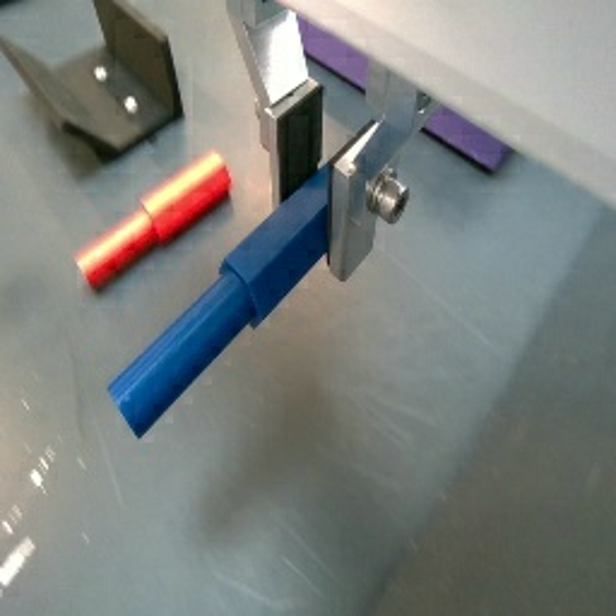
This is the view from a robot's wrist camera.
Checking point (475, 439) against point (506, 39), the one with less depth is point (506, 39).
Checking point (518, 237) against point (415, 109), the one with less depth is point (415, 109).
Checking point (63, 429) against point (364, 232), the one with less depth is point (364, 232).
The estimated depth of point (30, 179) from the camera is 27.1 cm.
